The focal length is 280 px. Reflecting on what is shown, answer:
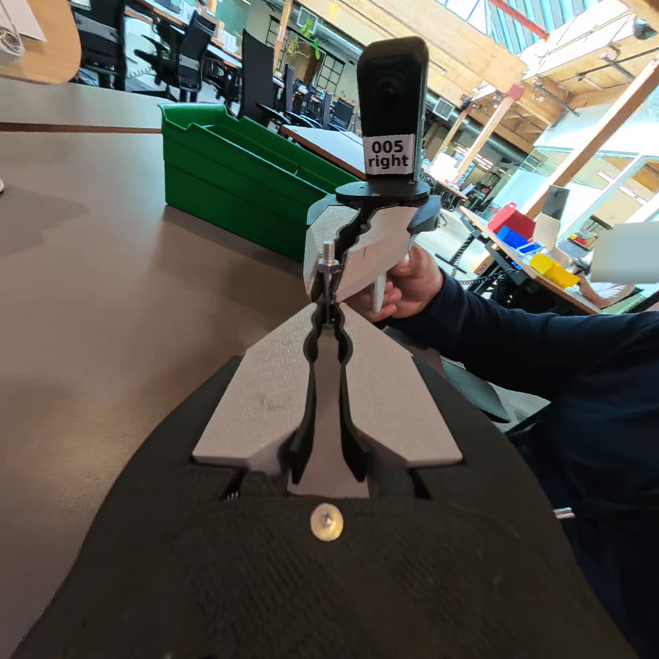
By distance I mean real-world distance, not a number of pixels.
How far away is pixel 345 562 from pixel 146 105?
0.874 metres

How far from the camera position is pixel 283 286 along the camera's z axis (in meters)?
0.332

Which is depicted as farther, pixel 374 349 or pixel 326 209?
pixel 326 209

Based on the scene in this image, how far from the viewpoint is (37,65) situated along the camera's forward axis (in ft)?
0.675

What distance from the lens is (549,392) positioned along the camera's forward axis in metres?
0.372

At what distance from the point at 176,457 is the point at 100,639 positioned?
3.0cm

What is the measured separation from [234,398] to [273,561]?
43mm

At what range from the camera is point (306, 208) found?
1.113 ft

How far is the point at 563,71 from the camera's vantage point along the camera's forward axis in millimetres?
4602

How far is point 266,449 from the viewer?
0.217ft

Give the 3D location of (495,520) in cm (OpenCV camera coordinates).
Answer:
(3.2, 3.7, 5.3)

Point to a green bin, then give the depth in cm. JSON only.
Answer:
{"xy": [249, 185], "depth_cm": 32.4}

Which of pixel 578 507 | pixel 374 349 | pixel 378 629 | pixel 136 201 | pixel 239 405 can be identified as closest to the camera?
pixel 378 629

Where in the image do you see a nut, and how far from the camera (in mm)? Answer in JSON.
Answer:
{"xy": [328, 267], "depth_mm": 130}

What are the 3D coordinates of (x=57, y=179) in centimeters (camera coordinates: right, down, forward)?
(-28.4, -15.6, 28.9)

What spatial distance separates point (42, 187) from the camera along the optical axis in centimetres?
27.0

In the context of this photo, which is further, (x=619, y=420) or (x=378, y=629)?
(x=619, y=420)

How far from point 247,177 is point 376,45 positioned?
190mm

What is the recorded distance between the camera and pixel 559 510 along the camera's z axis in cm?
25.6

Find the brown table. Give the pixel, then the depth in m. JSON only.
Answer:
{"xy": [107, 285], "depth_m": 0.221}
